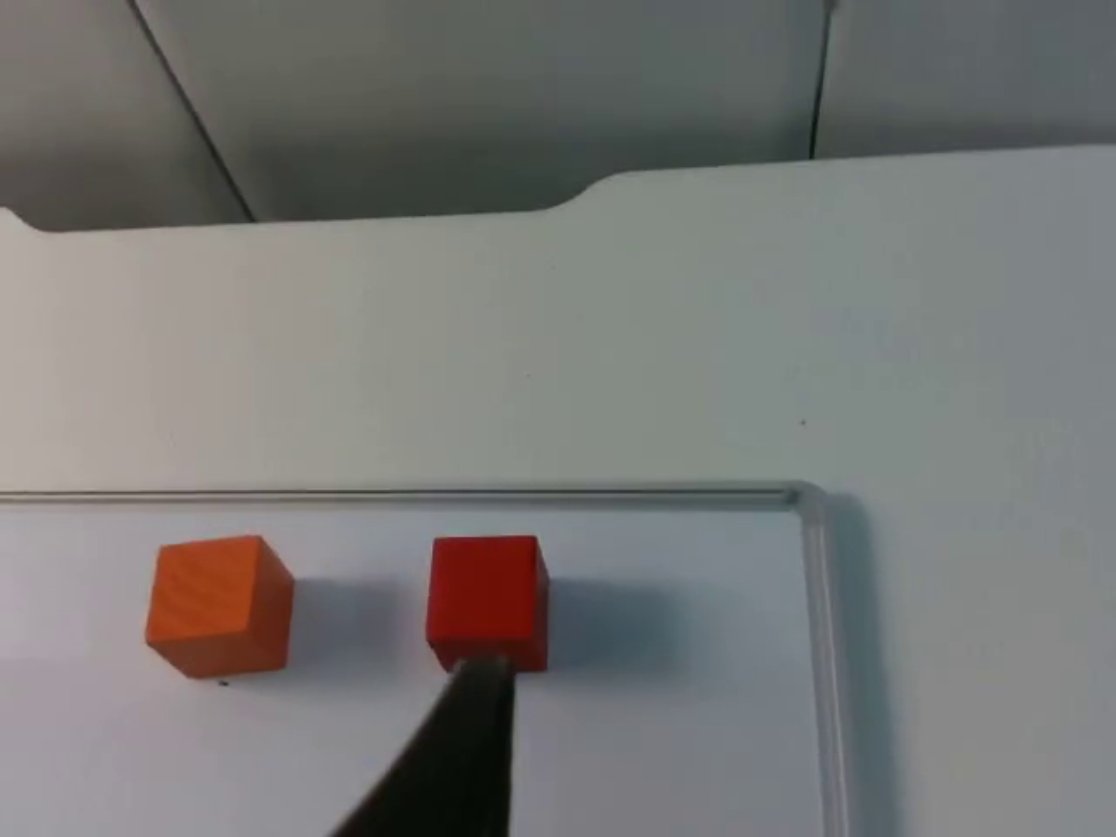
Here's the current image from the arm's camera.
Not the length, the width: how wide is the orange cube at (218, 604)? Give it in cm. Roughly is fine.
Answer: About 7 centimetres
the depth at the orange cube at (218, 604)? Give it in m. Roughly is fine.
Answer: About 0.49 metres
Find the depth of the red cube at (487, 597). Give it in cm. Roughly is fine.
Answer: About 47 centimetres
